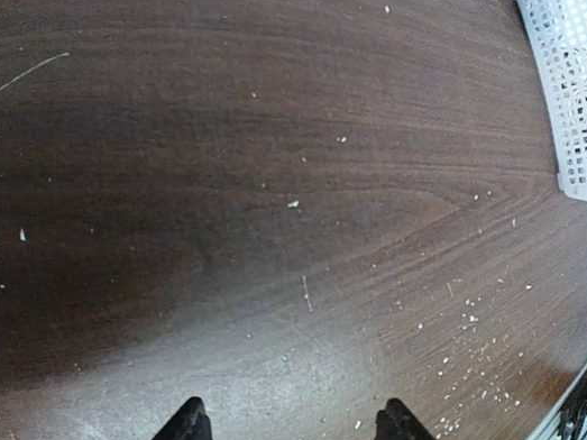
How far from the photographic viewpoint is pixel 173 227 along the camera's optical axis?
15.1 centimetres

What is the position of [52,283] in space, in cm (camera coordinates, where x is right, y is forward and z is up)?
(-9.3, 12.4, -2.4)

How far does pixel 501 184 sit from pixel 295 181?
0.203 m

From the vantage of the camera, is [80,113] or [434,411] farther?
[434,411]

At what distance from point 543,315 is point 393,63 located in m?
0.301

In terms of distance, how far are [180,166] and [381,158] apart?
116mm

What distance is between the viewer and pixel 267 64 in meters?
0.178

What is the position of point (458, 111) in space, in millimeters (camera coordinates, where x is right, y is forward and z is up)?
(125, 259, 82)

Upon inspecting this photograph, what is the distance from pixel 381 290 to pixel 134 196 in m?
0.140

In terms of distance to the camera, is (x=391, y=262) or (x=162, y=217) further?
(x=391, y=262)

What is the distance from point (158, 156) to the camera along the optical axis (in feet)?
0.490

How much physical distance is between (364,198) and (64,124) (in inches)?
6.01

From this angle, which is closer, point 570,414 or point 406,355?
point 406,355

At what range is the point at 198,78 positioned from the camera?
0.523 feet

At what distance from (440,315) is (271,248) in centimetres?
13.4

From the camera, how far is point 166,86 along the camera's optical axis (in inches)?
5.98

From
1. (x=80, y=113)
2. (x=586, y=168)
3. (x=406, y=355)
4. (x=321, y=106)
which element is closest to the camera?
(x=80, y=113)

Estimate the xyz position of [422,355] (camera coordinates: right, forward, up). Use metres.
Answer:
(0.083, 0.224, -0.087)

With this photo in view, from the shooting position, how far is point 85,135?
0.439 ft

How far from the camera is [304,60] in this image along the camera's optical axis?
0.190m

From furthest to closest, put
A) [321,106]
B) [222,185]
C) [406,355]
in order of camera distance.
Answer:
1. [406,355]
2. [321,106]
3. [222,185]

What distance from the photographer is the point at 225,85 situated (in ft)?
0.545

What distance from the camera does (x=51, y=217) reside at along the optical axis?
0.125m
